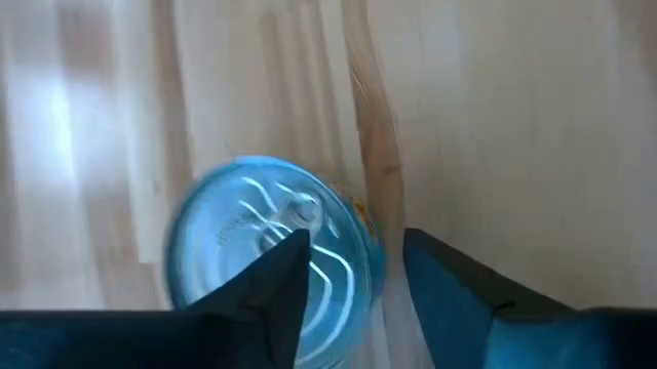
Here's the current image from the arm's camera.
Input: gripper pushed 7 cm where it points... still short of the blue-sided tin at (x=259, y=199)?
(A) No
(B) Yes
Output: A
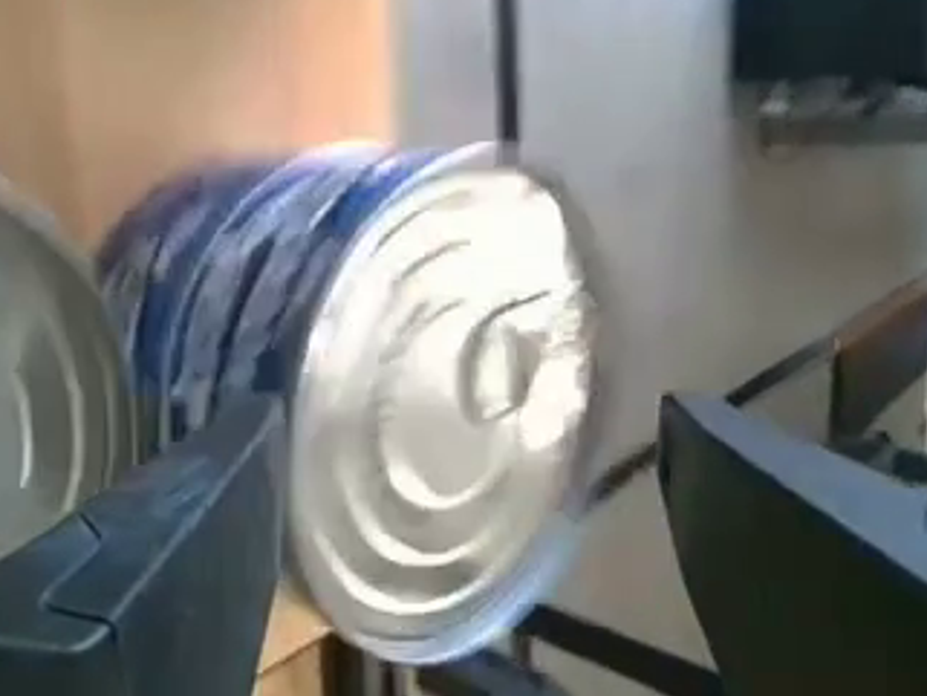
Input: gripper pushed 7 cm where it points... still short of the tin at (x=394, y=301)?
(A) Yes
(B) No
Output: B
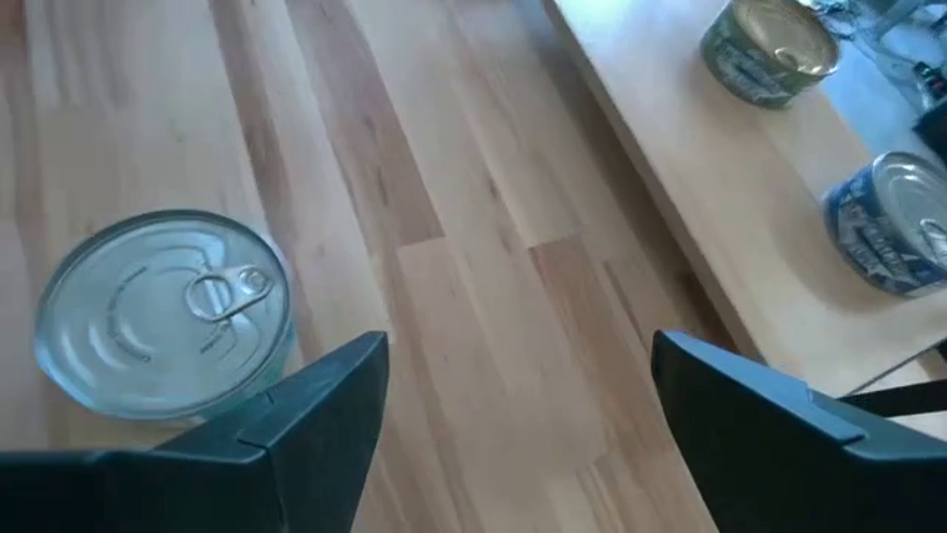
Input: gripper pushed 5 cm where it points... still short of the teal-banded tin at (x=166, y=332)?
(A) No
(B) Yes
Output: B
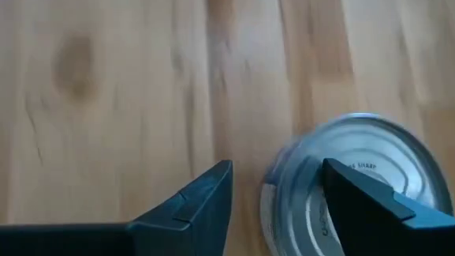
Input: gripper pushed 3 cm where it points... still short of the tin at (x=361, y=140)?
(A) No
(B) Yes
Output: A
